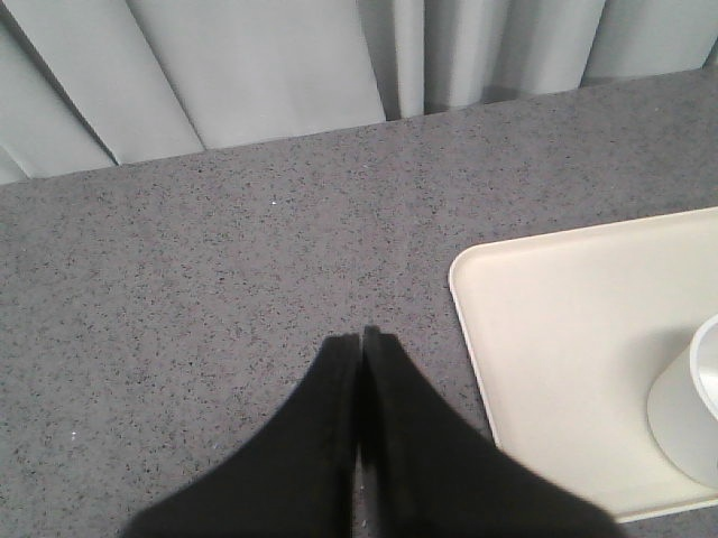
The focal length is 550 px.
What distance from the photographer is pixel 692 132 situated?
0.544m

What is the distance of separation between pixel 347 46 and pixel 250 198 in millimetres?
169

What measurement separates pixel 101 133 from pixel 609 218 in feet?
1.561

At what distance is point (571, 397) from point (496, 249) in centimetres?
13.3

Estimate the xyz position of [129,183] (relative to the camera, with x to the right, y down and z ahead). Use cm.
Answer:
(-23.0, -6.1, 55.3)

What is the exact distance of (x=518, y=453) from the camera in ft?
1.264

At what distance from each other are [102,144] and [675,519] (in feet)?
1.858

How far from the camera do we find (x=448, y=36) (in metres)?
0.546

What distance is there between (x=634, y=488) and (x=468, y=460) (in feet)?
1.196

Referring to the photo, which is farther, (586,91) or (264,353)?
(586,91)

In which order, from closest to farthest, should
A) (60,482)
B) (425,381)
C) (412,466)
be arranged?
(412,466)
(425,381)
(60,482)

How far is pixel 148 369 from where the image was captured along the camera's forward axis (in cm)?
44.0

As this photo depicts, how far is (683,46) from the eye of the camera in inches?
22.65

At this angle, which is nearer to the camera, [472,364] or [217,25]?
[472,364]

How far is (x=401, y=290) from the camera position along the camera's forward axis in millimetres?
467

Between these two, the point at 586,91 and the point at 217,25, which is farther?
the point at 586,91

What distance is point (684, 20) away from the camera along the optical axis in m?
0.552

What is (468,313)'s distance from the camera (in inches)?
17.63

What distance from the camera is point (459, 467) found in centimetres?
6.9

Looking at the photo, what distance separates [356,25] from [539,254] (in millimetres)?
260

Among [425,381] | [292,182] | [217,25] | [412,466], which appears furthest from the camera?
[292,182]

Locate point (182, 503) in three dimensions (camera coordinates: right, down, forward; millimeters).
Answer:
(-20, 29, 62)

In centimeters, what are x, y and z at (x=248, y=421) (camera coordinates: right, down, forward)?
(-8.3, 13.3, 41.1)
